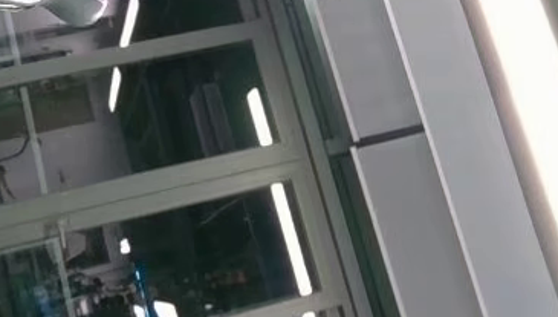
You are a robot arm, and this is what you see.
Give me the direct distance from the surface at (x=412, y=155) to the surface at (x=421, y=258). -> 39.0 cm
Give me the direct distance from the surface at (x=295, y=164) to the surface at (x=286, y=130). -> 14.1 cm
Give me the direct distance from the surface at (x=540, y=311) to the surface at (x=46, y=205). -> 179.8 cm
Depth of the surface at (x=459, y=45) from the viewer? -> 255.2 cm
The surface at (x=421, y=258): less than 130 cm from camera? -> No
